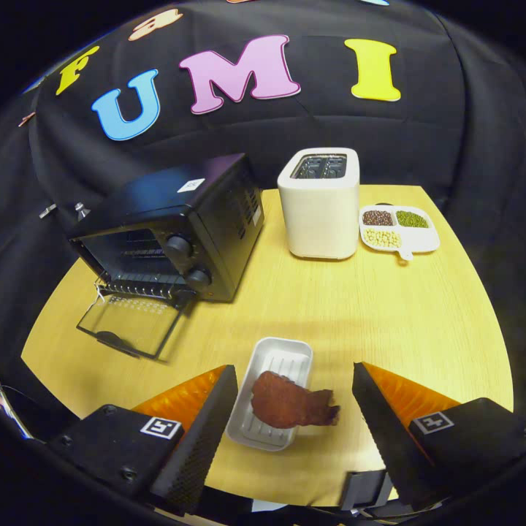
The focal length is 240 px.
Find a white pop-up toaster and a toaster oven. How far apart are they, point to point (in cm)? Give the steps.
White pop-up toaster: at (321, 207), depth ≈ 33.5 cm
Toaster oven: at (167, 233), depth ≈ 27.0 cm
Offset across the image ≈ 20.6 cm
Depth offset = 33.5 − 27.0 = 6.5 cm
Straight-line distance = √(offset across the image² + depth offset²) = √(20.6² + 6.5²) = 21.6 cm
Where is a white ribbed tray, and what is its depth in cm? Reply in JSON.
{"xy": [272, 365], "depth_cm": 26.9}
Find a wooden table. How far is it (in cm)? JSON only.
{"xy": [402, 314], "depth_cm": 30.4}
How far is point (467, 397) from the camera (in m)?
0.191
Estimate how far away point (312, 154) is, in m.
0.419
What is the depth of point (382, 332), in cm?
29.1
